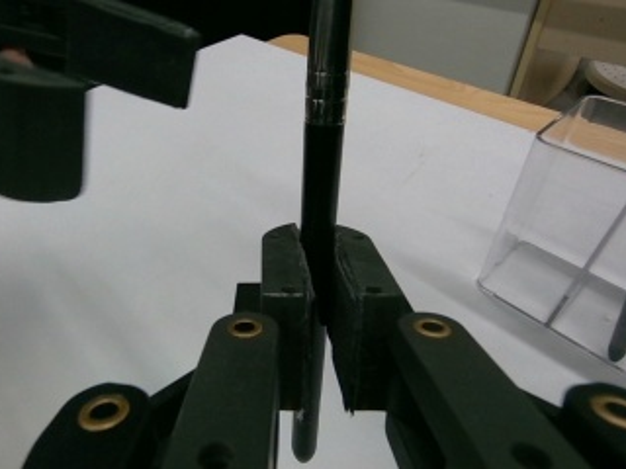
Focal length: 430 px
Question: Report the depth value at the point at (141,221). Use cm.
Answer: 30.4 centimeters

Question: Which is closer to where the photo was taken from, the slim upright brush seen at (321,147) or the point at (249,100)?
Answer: The slim upright brush seen at (321,147)

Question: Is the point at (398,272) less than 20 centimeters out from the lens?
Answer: No

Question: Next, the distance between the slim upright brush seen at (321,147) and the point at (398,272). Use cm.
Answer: 20.9 centimeters

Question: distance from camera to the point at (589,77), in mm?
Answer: 1692 millimeters

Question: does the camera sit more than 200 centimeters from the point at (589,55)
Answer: No

